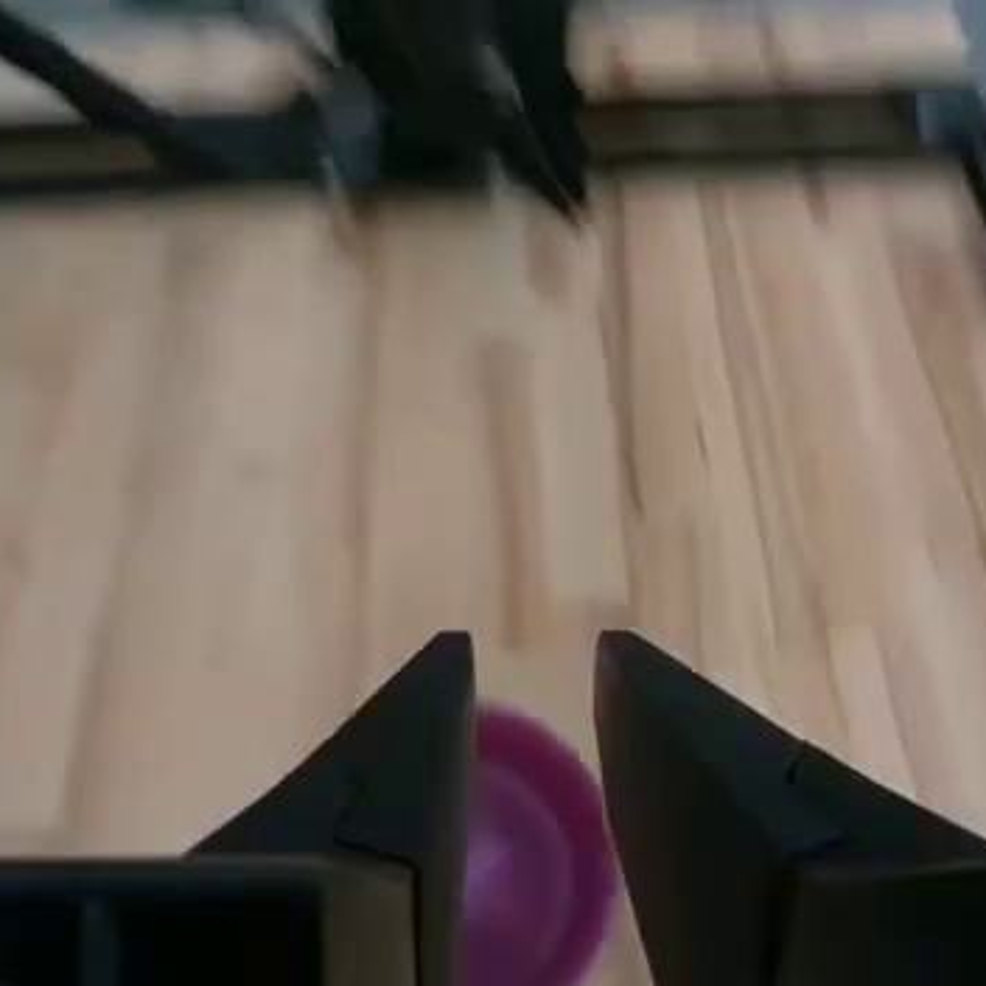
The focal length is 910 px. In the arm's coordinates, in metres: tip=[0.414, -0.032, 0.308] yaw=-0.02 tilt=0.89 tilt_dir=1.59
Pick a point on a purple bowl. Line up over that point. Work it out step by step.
Purple bowl: at (539, 878)
Where the gripper would land: (525, 920)
Offset right in the image ≈ 0.007 m
Offset up in the image ≈ 0.016 m
Image right, in the arm's axes = (cos(yaw), sin(yaw)) = (cos(-0.02), sin(-0.02)) = (1.000, -0.020)
Image up, in the arm's axes = (-sin(yaw), cos(yaw)) = (0.020, 1.000)
Move = offset right × image right + offset up × image up = 0.007 × (1.000, -0.020) + 0.016 × (0.020, 1.000) = (0.007, 0.016) m
Target = tip + move = (0.414, -0.032) + (0.007, 0.016) = (0.421, -0.016) m
Distance to move = √(0.007² + 0.016²) = 0.017 m
Lined up already (within 0.02 m)? 0.017 < 0.02, so yes
